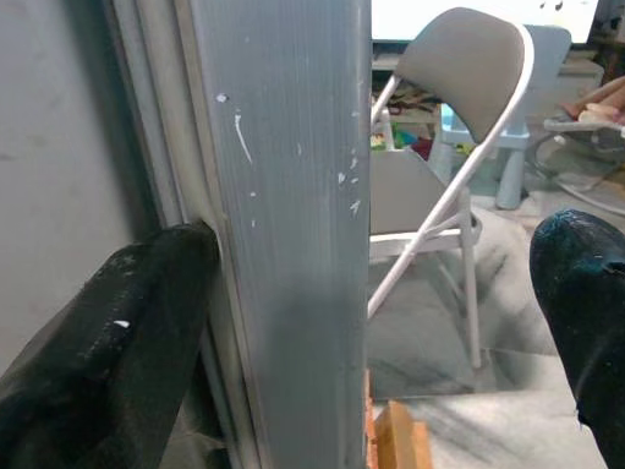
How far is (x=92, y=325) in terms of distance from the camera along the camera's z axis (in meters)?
0.067

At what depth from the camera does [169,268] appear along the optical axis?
8.0 cm

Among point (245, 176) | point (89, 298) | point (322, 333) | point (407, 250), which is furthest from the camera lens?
point (407, 250)

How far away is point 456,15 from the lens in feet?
3.110

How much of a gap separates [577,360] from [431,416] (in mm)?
987

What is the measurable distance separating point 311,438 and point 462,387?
3.244ft

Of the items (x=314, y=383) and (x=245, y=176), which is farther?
(x=314, y=383)

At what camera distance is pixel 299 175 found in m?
0.091

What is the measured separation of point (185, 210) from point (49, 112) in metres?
0.029

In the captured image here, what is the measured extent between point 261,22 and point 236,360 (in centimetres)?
7.3

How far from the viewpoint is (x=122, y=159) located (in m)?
0.099

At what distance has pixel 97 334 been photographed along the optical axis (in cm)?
6.5

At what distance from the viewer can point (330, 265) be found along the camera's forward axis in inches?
4.12

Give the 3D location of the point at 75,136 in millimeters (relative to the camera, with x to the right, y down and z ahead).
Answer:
(-43, -18, 93)

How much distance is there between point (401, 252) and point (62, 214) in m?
0.809

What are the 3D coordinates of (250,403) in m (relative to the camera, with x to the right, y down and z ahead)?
(-0.015, 0.042, 0.125)

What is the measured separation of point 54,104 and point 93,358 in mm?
49

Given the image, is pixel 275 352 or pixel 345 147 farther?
pixel 275 352

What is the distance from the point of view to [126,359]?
65mm

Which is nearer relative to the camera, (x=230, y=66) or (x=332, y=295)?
(x=230, y=66)

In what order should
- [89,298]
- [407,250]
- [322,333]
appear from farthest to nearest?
[407,250], [322,333], [89,298]

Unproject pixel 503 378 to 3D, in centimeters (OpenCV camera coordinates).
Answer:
(41.0, 31.1, 105.3)

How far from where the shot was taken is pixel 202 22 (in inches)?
3.17
